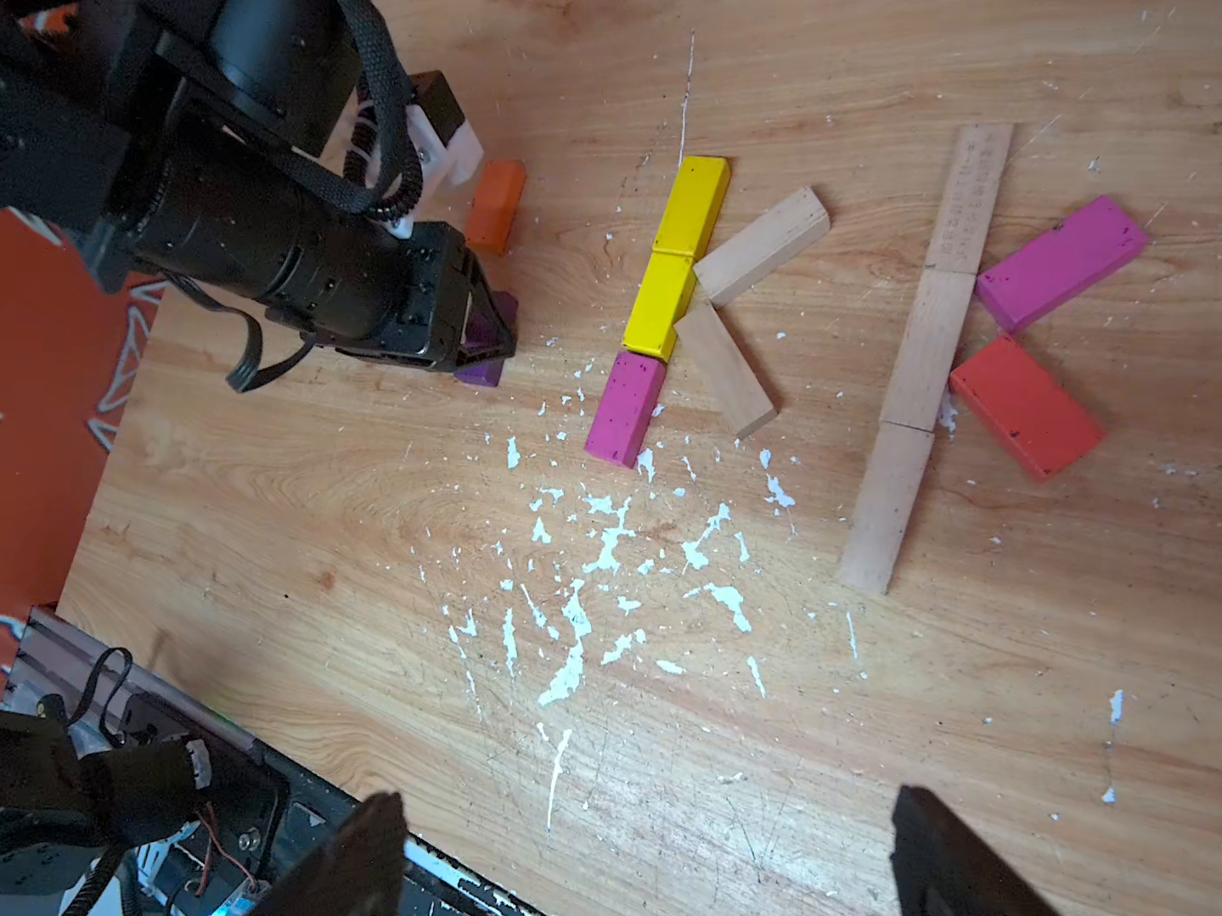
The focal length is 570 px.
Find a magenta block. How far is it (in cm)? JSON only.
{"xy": [627, 409], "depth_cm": 33.6}
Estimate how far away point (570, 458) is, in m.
0.362
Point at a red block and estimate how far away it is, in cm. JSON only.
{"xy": [1026, 405], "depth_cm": 25.7}
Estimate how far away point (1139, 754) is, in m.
0.231
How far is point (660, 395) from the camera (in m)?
0.346
